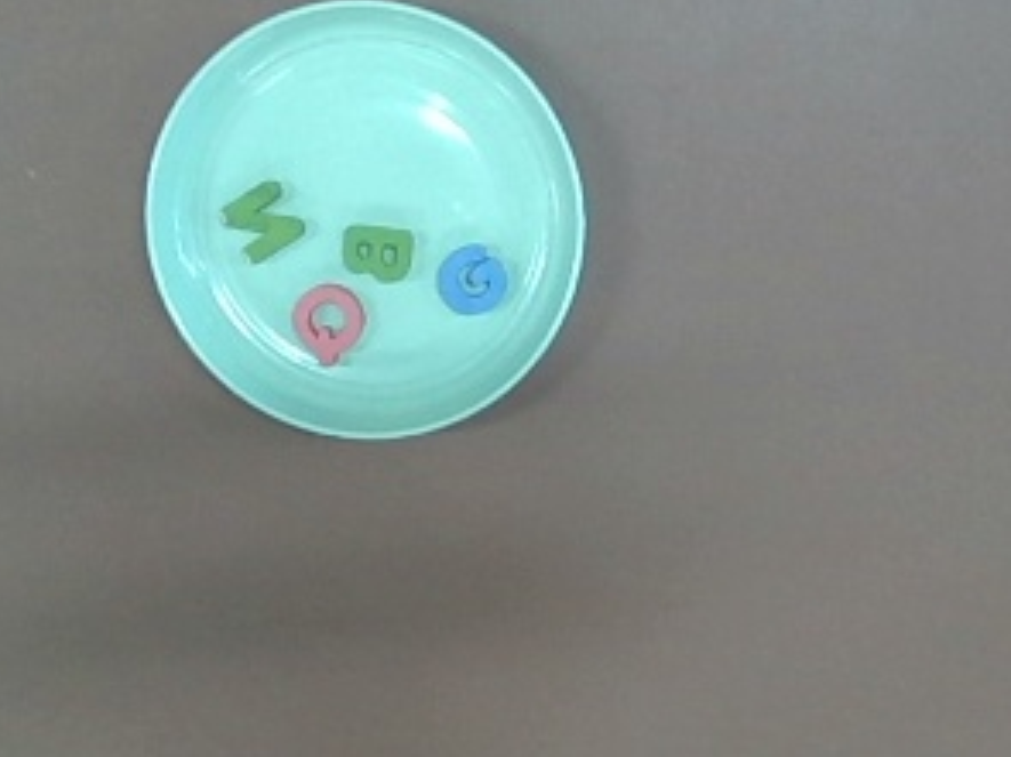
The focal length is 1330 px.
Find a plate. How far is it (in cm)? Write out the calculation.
Position in the image: (364, 183)
Edge pixels: (149, 219), (584, 219)
Size in the image = 584 - 149 = 435 px
Physical size: about 19.8 cm
Depth = focal length * physical size / size in the image = 1330 * 19.8 / 435 = 60.5 cm
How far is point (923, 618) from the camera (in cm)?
66.1
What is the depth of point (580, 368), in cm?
63.7
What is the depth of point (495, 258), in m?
0.62
